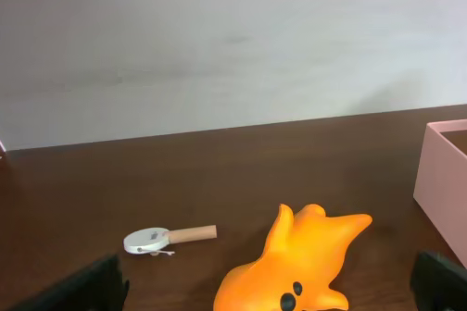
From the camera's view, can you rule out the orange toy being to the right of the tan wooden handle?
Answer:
no
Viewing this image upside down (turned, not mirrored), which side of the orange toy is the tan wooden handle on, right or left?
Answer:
right
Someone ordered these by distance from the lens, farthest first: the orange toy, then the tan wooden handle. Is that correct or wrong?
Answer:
wrong
